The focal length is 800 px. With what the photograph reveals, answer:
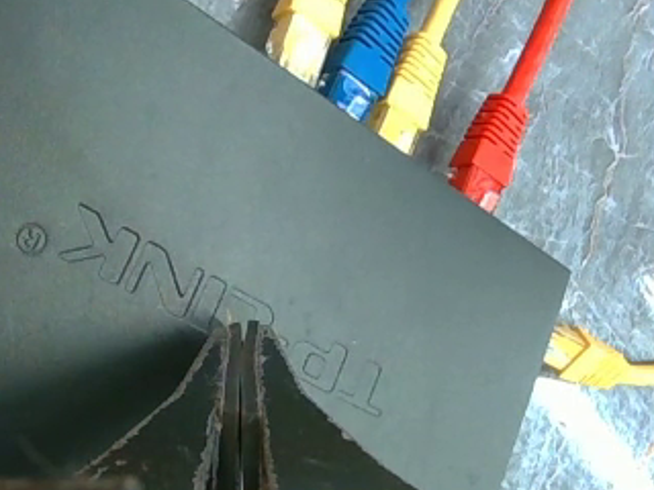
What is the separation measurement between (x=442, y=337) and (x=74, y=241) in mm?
86

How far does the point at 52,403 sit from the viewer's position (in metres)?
0.135

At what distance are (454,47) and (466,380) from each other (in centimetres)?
9.2

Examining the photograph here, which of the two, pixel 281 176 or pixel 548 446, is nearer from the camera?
pixel 281 176

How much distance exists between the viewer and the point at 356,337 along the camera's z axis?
16.9cm

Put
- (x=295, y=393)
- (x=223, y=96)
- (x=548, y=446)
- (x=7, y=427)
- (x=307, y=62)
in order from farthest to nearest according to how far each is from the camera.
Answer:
1. (x=548, y=446)
2. (x=307, y=62)
3. (x=223, y=96)
4. (x=7, y=427)
5. (x=295, y=393)

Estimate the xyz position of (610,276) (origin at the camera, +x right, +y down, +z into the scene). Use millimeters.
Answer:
(87, 10, 256)

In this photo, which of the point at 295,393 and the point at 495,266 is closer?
the point at 295,393

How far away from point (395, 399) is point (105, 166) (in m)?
0.080

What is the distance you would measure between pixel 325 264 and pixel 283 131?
1.12 inches

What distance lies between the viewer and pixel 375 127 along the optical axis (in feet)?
0.608

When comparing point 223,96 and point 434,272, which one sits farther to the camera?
point 434,272

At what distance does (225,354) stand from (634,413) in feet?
0.583

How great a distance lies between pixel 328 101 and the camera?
166mm

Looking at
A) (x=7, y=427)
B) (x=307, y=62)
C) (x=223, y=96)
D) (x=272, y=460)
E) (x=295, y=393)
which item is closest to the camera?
(x=272, y=460)

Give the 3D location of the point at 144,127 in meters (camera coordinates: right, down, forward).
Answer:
(-0.033, -0.021, 0.143)

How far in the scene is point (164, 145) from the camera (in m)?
0.145

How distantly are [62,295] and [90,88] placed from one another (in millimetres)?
37

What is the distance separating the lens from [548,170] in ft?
0.792

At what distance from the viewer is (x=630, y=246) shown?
0.858 feet

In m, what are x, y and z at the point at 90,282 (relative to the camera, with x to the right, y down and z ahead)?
(-0.042, 0.007, 0.138)

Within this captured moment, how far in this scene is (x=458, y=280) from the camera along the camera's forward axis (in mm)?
185

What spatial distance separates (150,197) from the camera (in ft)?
0.473
